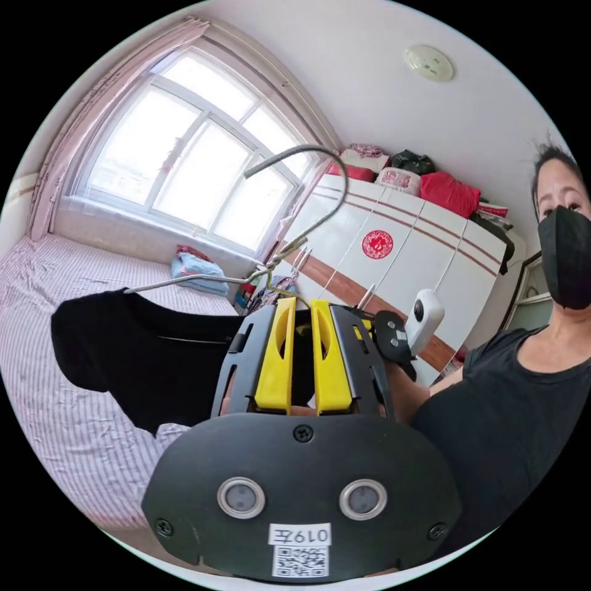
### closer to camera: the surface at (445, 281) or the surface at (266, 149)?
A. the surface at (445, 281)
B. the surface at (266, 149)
A

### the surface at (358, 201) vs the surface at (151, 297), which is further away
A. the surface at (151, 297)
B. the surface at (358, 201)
B

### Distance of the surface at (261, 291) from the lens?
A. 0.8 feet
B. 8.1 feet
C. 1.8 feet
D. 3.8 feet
B

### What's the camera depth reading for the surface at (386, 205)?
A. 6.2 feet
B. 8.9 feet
A

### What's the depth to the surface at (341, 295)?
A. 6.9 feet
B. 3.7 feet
A

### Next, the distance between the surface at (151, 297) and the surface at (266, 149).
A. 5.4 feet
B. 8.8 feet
B

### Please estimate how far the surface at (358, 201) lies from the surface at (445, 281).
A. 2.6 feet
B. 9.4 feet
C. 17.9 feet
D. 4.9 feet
D

